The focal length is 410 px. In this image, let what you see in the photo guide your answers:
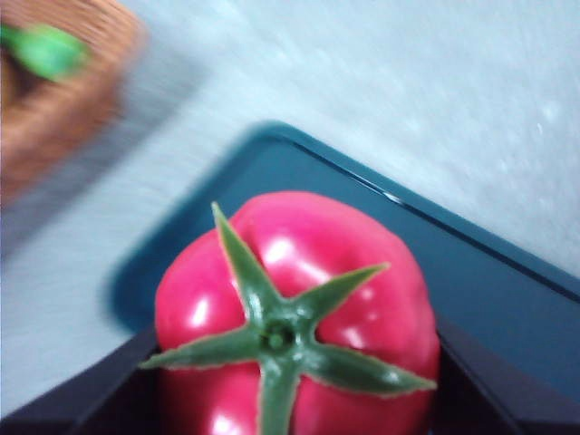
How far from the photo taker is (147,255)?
241mm

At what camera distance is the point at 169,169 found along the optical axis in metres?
0.276

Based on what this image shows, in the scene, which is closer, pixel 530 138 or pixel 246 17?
pixel 530 138

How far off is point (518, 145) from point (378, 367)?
10.23 inches

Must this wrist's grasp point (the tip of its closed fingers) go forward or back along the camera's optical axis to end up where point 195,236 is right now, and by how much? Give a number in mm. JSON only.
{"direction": "forward", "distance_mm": 126}

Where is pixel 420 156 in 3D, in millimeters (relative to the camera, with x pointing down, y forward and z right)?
(-41, 276, 83)

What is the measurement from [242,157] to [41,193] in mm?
133

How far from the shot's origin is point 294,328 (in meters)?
0.073

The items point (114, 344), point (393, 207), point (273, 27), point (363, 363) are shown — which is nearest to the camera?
point (363, 363)

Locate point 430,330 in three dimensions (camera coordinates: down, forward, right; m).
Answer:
(0.023, 0.083, 0.027)

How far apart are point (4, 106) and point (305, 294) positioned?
0.269 metres

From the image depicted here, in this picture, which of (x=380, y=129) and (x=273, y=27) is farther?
(x=273, y=27)

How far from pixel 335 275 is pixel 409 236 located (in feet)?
0.584

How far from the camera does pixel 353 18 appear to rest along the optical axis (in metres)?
0.344

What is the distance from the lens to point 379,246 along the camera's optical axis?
0.085 m

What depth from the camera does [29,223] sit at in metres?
0.259

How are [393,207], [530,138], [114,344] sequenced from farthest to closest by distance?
[530,138] > [393,207] > [114,344]

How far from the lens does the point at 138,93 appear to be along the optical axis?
1.012 ft

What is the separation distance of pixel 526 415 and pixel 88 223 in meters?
0.256

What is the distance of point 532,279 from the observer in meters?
0.231

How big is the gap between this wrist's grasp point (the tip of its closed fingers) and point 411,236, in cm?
14.1

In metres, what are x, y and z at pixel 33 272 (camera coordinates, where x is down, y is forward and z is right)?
(0.033, 0.243, -0.156)

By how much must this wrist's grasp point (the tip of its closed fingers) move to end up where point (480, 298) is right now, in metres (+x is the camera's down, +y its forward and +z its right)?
(0.016, 0.103, 0.100)

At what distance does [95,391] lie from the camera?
74mm

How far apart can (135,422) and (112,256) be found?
18.9cm

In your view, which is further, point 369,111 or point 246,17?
point 246,17

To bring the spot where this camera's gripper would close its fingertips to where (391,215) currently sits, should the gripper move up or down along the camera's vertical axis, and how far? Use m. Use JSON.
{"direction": "up", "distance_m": 0.030}
